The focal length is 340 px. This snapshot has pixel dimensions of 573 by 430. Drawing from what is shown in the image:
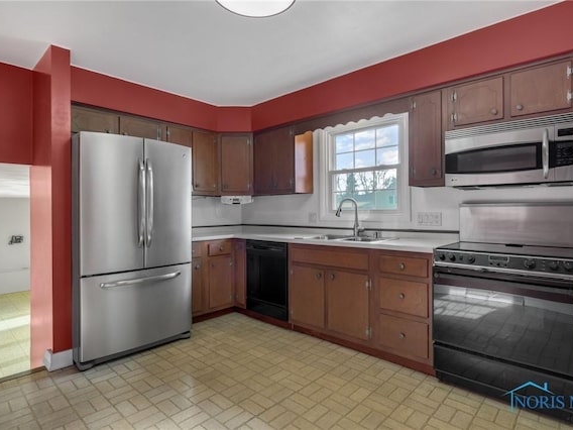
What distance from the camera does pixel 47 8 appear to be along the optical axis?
2.27 m

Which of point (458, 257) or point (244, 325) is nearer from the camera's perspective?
point (458, 257)

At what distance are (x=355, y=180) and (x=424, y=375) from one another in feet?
6.63

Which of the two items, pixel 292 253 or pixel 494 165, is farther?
pixel 292 253

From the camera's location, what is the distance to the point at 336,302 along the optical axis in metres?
3.06

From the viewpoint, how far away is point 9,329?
3783 mm

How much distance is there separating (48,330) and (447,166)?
3418mm

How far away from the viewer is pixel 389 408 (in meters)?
2.10

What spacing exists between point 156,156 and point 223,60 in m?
1.05

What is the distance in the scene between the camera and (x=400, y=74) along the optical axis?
286 cm

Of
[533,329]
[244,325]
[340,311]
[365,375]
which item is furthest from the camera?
[244,325]

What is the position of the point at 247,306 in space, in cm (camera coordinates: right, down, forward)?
(-45, 107, 397)

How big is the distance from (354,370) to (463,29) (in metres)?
2.69

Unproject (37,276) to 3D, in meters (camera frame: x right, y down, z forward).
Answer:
(-2.18, 0.54, 3.03)

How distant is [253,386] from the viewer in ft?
7.93

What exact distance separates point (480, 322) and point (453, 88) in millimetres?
1721

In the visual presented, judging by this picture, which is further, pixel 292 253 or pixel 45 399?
pixel 292 253

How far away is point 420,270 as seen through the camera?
8.21 ft

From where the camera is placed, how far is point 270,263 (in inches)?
144

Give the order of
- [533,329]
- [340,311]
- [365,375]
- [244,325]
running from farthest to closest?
[244,325], [340,311], [365,375], [533,329]

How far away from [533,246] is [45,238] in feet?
12.3

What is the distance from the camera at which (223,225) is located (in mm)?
4667

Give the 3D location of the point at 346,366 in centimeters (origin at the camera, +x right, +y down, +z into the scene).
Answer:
(48, 121, 267)
